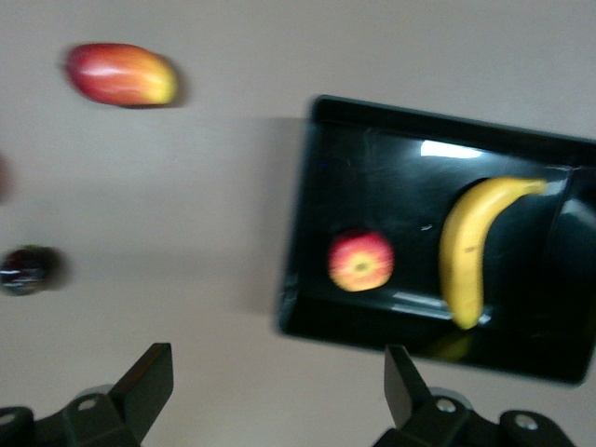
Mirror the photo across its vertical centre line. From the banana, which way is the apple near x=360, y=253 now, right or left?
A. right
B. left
A

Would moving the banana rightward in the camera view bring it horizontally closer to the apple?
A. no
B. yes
A

